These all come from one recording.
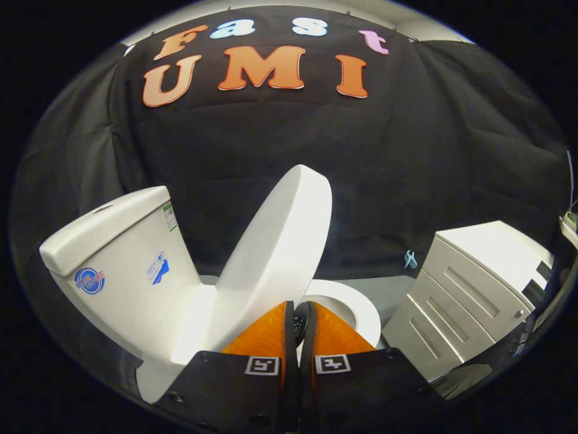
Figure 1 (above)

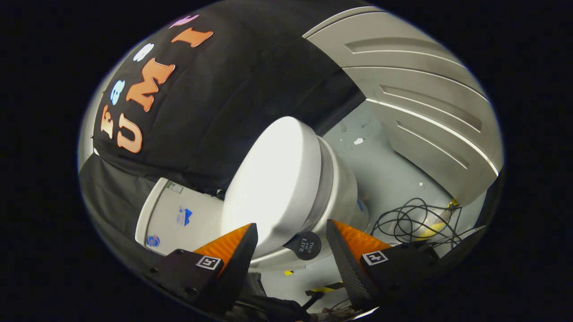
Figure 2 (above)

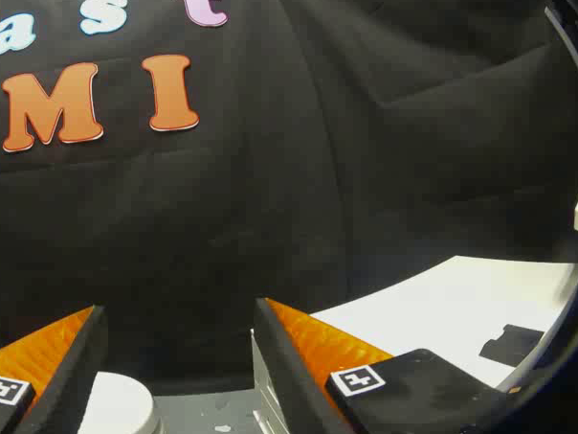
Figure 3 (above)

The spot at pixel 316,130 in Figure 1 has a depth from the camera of 89.3 cm.
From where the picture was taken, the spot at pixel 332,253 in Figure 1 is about 125.2 cm away.
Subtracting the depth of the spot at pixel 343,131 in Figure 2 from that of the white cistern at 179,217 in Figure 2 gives -60.4 cm.
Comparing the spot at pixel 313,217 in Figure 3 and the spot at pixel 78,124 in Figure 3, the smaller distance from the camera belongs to the spot at pixel 78,124 in Figure 3.
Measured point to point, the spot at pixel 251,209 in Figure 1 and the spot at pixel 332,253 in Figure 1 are 62.4 cm apart.
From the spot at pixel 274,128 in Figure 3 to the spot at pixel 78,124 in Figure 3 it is 77.5 cm.
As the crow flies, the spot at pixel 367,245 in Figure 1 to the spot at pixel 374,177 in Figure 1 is 53.3 cm.
